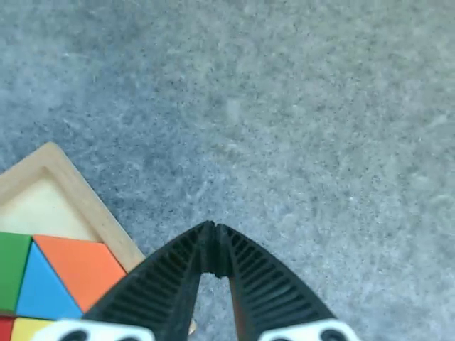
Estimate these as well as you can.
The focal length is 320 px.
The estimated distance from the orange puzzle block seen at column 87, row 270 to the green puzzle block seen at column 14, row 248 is 3.6 cm.
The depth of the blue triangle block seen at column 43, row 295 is 15.1 cm.
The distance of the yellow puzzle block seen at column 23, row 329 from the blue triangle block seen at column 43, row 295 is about 1.7 cm.
